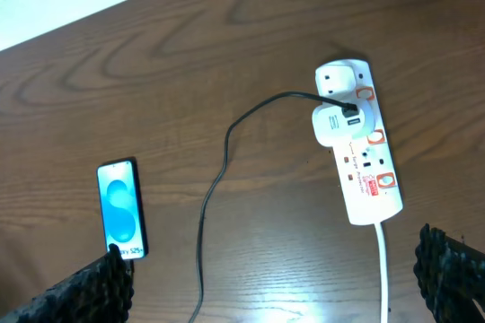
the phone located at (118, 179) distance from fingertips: 44.6 cm.
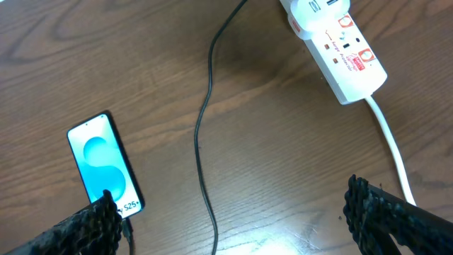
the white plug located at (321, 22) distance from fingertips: 27.3 cm.
